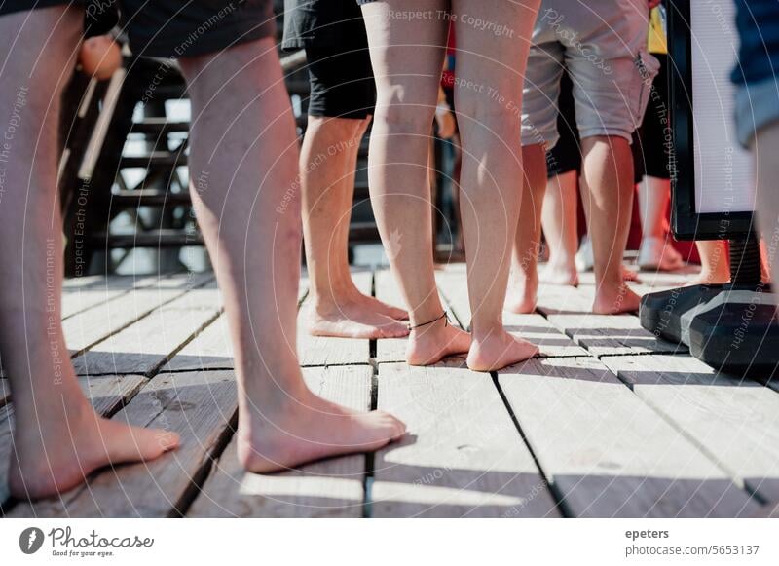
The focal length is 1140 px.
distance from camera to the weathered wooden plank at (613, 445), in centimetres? Around 166.5 centimetres
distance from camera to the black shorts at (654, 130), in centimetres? Around 392.2 centimetres
